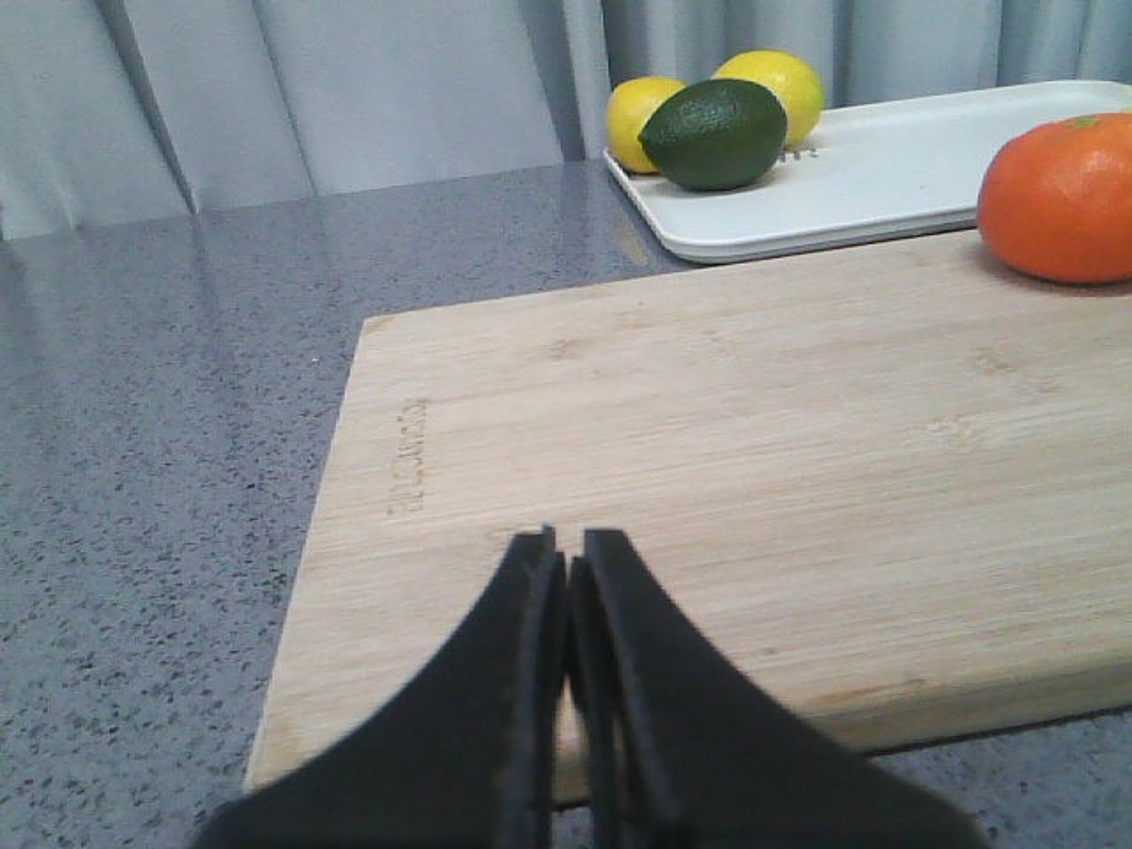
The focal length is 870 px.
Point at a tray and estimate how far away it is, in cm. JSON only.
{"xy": [890, 168], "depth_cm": 53.6}
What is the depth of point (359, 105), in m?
0.640
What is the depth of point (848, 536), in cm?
20.6
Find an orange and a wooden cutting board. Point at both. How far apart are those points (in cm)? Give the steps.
Orange: at (1055, 195), depth ≈ 30.4 cm
Wooden cutting board: at (862, 450), depth ≈ 23.9 cm
Gap across the image ≈ 12.2 cm
Depth gap = 30.4 − 23.9 = 6.5 cm
Total distance = √(gap across the image² + depth gap²) = √(12.2² + 6.5²) = 13.8 cm
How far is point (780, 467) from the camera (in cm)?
23.5
